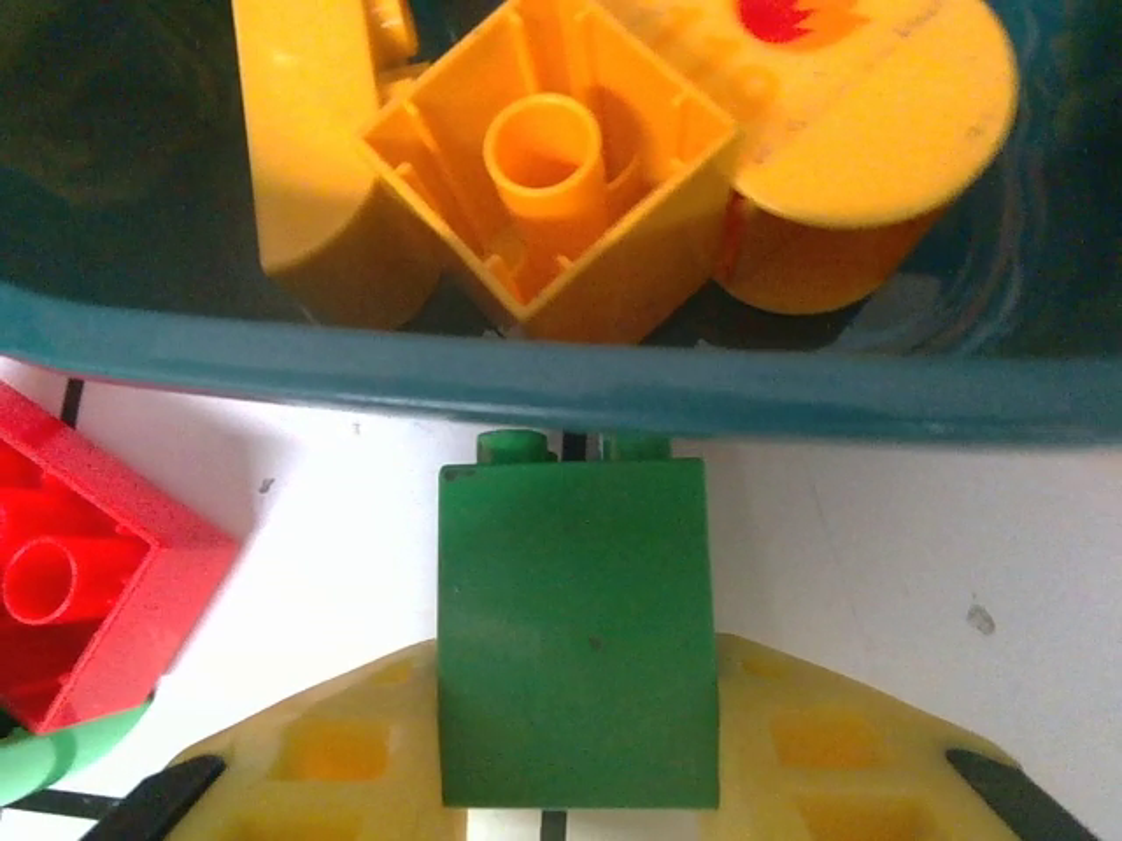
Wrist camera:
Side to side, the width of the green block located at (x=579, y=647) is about 3 cm.
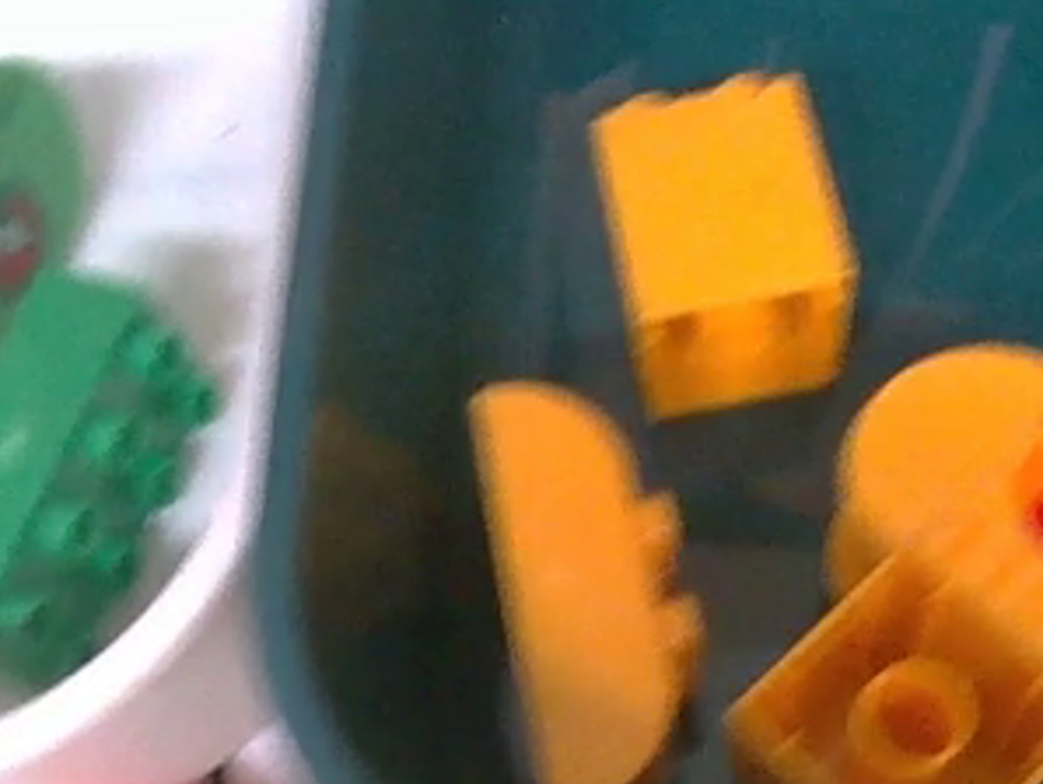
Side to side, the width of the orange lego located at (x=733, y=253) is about 3 cm.
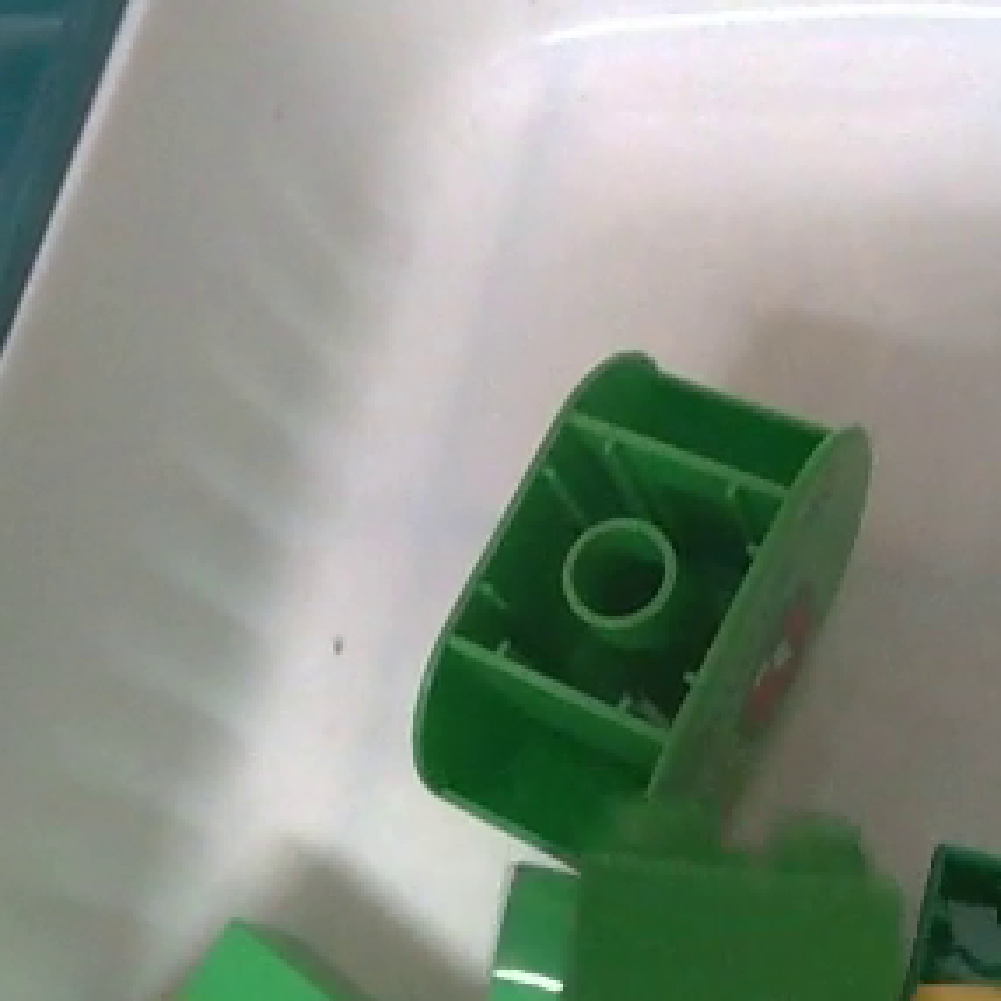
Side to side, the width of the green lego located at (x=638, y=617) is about 4 cm.
